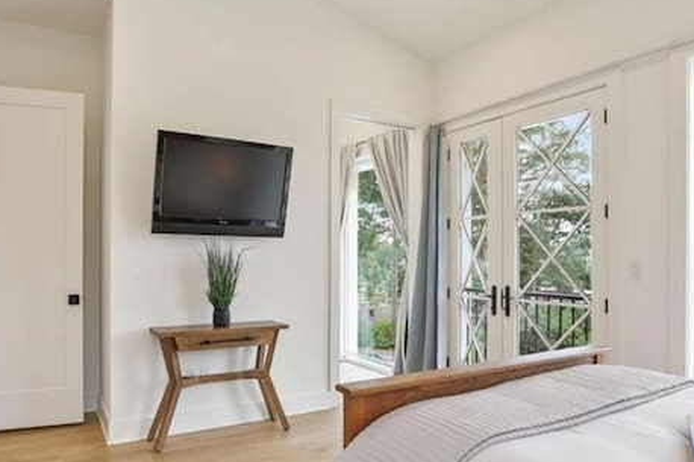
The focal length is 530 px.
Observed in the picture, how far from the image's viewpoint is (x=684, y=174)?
3039 millimetres

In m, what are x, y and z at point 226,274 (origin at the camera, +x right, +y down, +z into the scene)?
(-0.81, 0.29, 3.48)

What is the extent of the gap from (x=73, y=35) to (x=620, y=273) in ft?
13.6

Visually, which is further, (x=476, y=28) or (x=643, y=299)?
(x=476, y=28)

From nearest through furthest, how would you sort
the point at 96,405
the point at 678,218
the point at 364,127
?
the point at 678,218
the point at 96,405
the point at 364,127

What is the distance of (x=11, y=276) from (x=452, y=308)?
3.38 metres

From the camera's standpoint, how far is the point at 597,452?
1.39 metres

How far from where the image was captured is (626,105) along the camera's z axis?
10.9ft

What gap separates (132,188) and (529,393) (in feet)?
8.69

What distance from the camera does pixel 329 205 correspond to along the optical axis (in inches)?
161

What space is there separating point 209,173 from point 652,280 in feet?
9.17

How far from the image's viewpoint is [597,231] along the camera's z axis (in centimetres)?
349

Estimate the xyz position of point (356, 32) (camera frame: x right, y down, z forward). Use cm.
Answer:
(7, -161, 431)

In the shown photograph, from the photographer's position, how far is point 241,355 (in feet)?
12.2

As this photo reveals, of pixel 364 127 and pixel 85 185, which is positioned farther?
pixel 364 127

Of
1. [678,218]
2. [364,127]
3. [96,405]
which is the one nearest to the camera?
[678,218]

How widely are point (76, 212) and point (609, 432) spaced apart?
3399 millimetres

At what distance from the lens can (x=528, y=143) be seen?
4007 millimetres

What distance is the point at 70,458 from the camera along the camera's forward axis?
117 inches

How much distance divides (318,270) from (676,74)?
8.43 ft

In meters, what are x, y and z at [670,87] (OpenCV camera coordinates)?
(1.83, -0.82, 3.11)

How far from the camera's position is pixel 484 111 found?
431 cm
